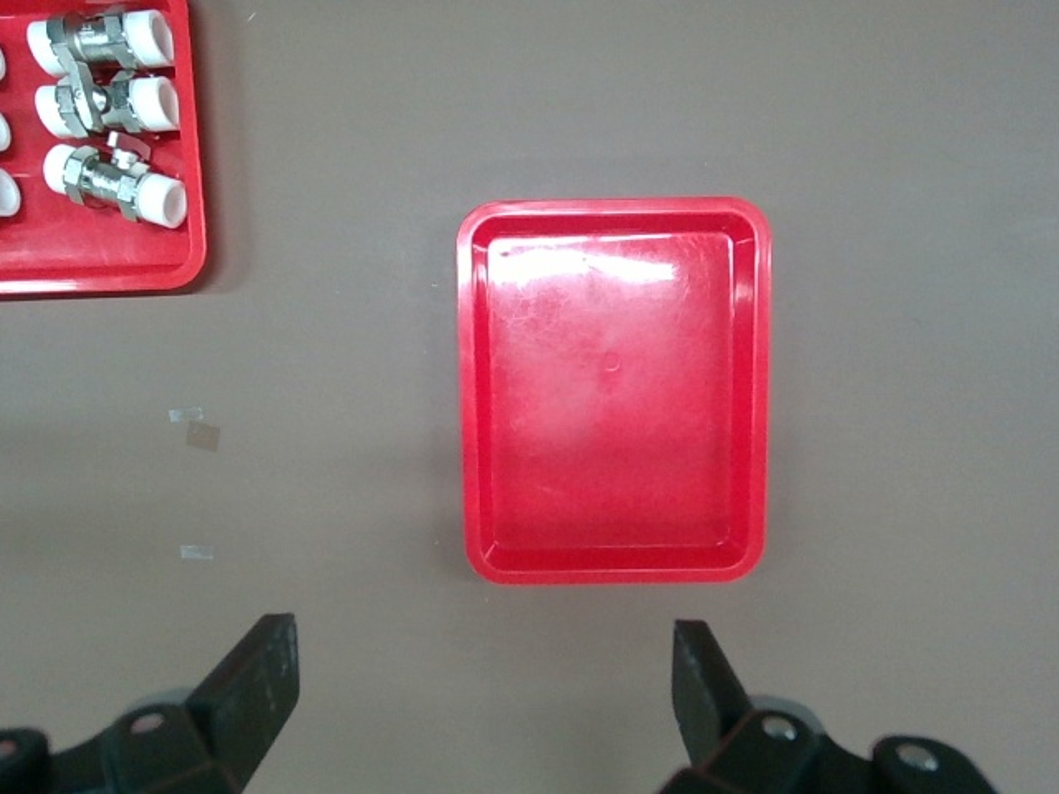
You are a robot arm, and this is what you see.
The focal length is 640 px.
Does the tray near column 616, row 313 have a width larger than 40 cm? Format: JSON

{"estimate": false}

